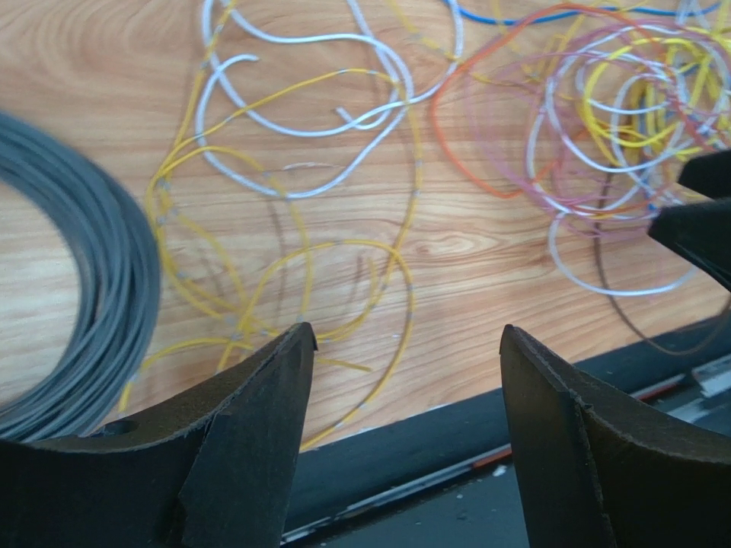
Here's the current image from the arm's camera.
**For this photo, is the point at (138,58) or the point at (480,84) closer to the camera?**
The point at (138,58)

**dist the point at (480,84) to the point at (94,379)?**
20.9 centimetres

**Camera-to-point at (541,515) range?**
10.0 centimetres

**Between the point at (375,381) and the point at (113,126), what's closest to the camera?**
The point at (113,126)

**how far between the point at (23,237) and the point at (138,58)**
7.6 centimetres

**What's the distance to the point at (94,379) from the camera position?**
17.6 centimetres

